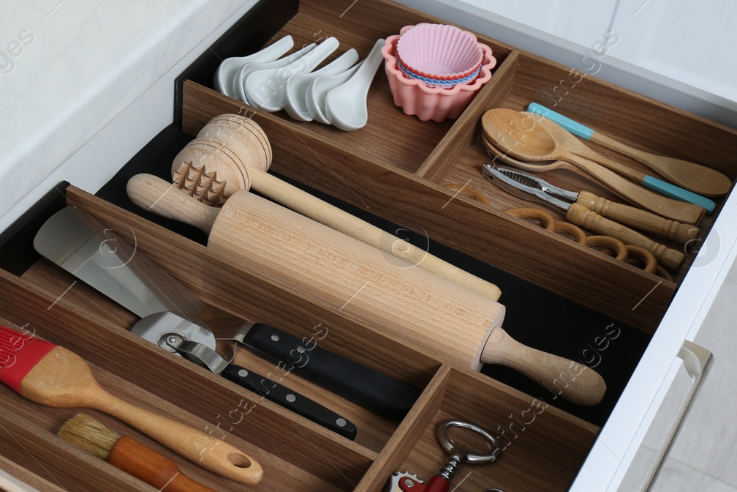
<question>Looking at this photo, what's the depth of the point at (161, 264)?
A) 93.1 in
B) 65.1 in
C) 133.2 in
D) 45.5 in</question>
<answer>D)</answer>
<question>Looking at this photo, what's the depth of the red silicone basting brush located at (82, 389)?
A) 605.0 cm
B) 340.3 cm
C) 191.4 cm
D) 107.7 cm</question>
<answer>D)</answer>
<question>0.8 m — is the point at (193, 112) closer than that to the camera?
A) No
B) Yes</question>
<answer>A)</answer>
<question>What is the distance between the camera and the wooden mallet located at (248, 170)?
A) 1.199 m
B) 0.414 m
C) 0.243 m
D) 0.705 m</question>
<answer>A)</answer>
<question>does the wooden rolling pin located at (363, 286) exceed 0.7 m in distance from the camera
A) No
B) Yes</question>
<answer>B)</answer>
